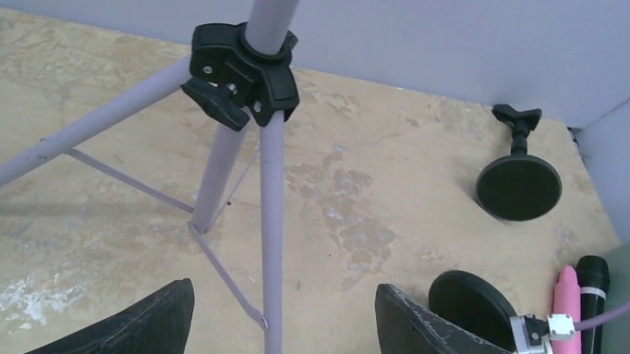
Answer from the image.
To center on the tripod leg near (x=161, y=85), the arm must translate left.
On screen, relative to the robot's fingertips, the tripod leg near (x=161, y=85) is higher.
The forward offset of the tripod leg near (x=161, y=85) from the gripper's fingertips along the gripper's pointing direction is 4.7 inches.
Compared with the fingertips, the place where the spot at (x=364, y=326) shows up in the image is lower.
